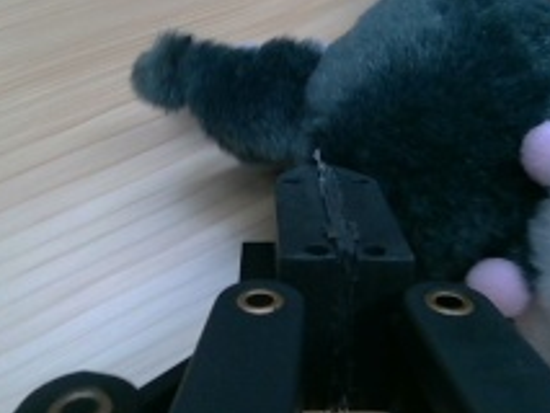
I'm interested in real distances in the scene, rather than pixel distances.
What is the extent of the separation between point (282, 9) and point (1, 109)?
0.090 metres

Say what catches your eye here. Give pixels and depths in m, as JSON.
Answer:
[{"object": "plush toy", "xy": [543, 143], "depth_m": 0.084}]

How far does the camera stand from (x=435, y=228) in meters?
0.096

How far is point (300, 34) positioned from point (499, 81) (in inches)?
3.53

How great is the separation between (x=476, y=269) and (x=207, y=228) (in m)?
0.066

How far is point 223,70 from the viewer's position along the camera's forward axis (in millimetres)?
112

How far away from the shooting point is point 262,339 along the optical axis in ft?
0.207

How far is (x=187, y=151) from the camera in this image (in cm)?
14.9

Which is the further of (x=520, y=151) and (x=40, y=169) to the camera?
(x=40, y=169)

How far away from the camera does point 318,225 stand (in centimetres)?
8.2

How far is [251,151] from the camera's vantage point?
11.7 cm

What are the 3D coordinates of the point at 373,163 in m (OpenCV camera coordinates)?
(0.017, -0.008, 0.098)

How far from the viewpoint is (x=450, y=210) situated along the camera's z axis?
0.095m

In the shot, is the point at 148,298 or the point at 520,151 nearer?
the point at 520,151

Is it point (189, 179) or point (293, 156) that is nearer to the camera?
point (293, 156)

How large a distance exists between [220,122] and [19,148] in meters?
0.071

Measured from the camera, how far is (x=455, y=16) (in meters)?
0.093

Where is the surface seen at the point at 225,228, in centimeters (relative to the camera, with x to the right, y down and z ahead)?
(-1.2, 0.5, 13.7)
